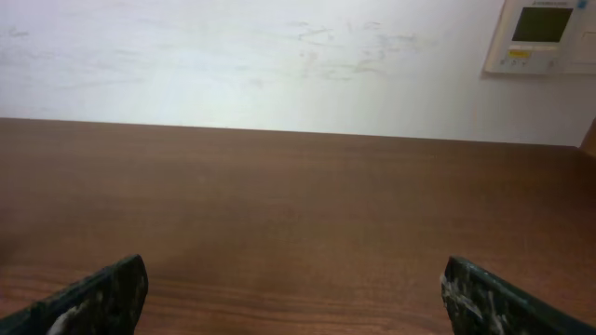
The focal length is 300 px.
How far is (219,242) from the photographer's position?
0.345 metres

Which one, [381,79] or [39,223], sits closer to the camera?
[39,223]

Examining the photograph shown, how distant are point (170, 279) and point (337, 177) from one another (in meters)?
0.277

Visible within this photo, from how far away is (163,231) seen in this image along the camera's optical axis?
0.358 m

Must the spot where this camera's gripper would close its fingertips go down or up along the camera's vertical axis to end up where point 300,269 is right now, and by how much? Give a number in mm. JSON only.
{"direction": "down", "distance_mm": 73}

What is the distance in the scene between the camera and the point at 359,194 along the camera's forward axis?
0.440m

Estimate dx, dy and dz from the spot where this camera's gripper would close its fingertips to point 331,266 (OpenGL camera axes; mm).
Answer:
(38, -72, -225)

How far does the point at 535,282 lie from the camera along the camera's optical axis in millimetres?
309

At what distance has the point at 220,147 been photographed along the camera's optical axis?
557 mm

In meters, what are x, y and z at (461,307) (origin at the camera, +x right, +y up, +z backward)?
(0.047, -0.040, -0.085)

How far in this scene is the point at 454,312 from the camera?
8.9 centimetres

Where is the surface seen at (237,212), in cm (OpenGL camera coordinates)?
(-7.5, -6.0, -39.4)

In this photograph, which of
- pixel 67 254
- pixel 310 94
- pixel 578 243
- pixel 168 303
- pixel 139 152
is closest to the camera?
pixel 168 303

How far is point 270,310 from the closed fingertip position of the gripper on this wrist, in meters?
0.204

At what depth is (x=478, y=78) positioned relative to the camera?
55.5cm

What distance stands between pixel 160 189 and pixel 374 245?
0.304 m

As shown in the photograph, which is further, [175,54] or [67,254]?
[175,54]

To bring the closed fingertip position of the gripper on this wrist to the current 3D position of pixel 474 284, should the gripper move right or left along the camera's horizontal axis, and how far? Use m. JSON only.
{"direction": "right", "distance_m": 0.048}

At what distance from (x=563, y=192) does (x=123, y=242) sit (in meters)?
0.621

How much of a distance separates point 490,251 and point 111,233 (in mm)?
441

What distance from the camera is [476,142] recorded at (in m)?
0.610

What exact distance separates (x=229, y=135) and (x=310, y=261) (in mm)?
356

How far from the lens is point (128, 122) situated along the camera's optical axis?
0.638 metres

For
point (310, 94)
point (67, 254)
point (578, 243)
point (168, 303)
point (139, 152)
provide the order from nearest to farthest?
1. point (168, 303)
2. point (67, 254)
3. point (578, 243)
4. point (139, 152)
5. point (310, 94)

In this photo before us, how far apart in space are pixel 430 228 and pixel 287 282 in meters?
0.198

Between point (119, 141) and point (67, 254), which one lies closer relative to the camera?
point (67, 254)

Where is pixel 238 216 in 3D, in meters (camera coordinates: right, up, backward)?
(-0.072, -0.064, -0.387)
